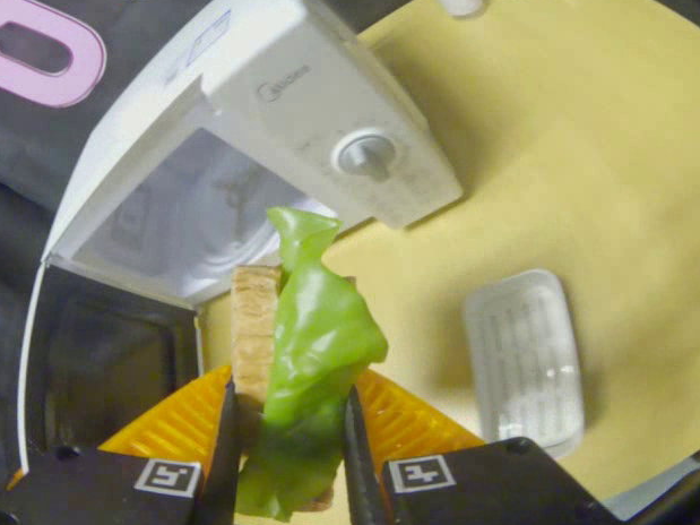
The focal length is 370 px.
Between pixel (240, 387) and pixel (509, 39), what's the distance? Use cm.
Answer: approximately 49.5 cm
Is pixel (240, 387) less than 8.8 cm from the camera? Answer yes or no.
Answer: no
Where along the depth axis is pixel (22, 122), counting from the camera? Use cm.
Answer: approximately 47.4 cm
